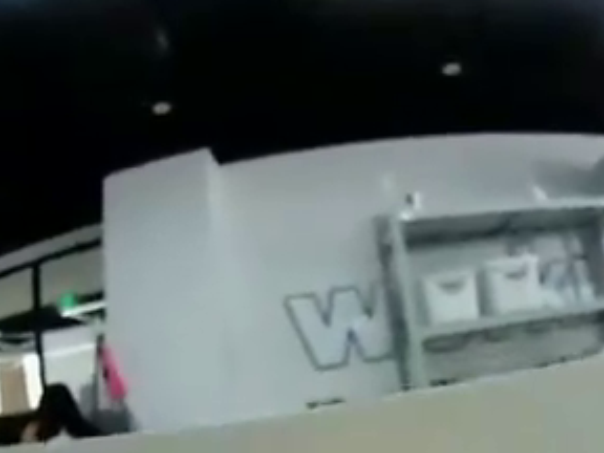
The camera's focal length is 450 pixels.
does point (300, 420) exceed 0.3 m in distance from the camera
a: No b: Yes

a

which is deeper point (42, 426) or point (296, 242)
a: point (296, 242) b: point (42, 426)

a

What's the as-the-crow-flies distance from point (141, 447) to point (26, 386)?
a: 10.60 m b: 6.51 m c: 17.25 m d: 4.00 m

d

